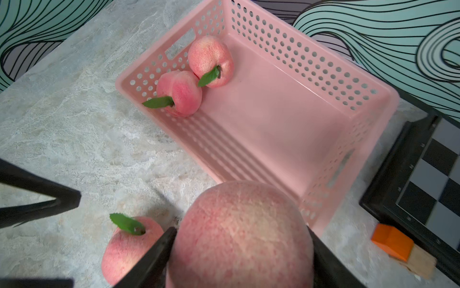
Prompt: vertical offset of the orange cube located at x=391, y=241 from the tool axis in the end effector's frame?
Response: down by 12.9 cm

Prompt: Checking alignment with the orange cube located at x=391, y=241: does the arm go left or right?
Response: right

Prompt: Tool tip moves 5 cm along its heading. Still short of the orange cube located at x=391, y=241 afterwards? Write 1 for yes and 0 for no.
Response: 1

